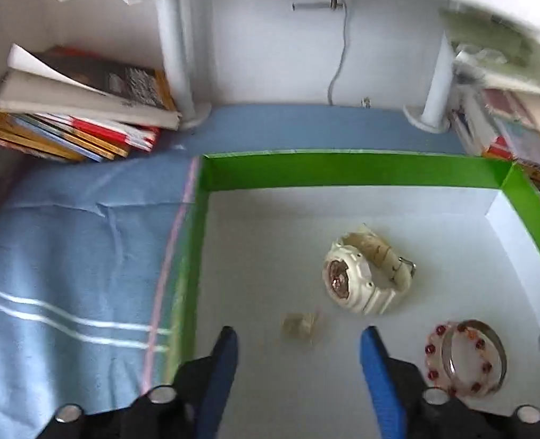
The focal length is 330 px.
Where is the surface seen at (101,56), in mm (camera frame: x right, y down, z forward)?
(-249, -244, 392)

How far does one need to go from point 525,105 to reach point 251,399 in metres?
0.343

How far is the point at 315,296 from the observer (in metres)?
0.230

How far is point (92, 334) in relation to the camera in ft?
0.696

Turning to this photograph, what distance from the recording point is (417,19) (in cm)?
36.2

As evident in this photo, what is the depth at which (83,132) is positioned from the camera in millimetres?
328

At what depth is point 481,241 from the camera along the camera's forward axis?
0.857 ft

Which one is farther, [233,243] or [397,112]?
[397,112]

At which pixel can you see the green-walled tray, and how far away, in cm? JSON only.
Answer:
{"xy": [351, 168], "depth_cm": 24.2}

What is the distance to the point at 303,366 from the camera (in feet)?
0.637

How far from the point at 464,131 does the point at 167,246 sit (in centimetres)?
40.3

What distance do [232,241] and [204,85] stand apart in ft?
0.973

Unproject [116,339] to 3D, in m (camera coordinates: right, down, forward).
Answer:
(-0.114, 0.085, 0.210)

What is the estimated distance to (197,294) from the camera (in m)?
0.186

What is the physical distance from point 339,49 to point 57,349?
47.6cm

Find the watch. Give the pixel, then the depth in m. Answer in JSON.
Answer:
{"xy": [364, 272], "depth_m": 0.198}

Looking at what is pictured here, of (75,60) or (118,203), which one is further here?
(75,60)

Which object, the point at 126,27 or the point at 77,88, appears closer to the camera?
the point at 77,88

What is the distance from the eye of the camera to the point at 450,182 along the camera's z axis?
25.3 cm
